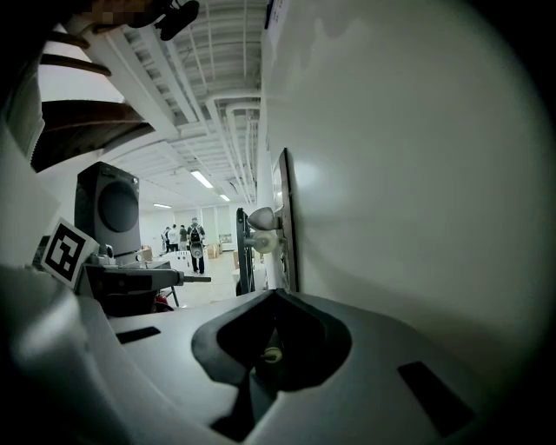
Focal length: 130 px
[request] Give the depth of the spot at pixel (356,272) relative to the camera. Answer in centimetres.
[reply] 8.1 centimetres
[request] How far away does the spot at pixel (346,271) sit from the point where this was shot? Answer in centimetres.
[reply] 9.2 centimetres
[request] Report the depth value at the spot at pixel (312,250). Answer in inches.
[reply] 5.9 inches
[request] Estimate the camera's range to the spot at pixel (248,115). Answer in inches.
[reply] 47.8 inches
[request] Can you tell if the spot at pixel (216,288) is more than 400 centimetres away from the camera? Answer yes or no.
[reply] No
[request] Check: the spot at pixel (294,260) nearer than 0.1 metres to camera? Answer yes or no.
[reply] No
